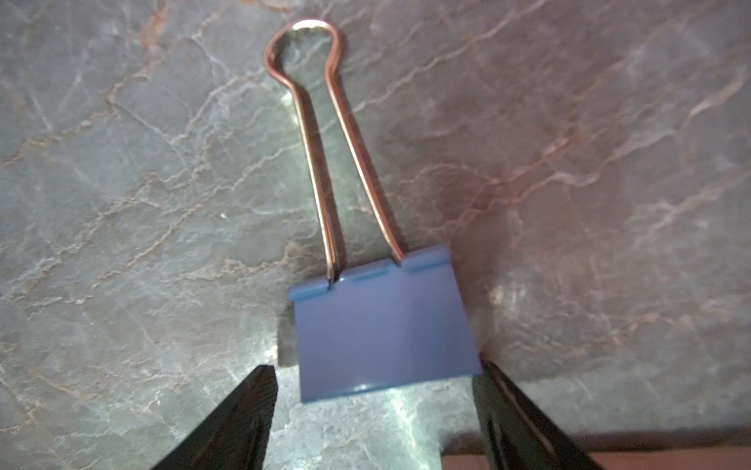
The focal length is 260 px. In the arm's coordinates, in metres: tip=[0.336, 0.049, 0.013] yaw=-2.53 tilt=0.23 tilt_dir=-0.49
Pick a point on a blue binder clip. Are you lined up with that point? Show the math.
Blue binder clip: at (415, 346)
Going straight down, the gripper lands at: (374, 369)
Gap right in the image ≈ 0.014 m
Gap up in the image ≈ 0.022 m
Image right, in the arm's axes = (cos(yaw), sin(yaw)) = (cos(-2.53), sin(-2.53)) = (-0.819, -0.574)
Image up, in the arm's axes = (-sin(yaw), cos(yaw)) = (0.574, -0.819)
Move = gap right * image right + gap up * image up = 0.014 * (-0.819, -0.574) + 0.022 * (0.574, -0.819) = (0.001, -0.026) m
New position = tip + move = (0.336, 0.049) + (0.001, -0.026) = (0.337, 0.023) m
Distance to move = sqrt(0.001^2 + (-0.026)^2) = 0.026 m
Lined up (within 0.02 m)? 0.026 >= 0.02, so no
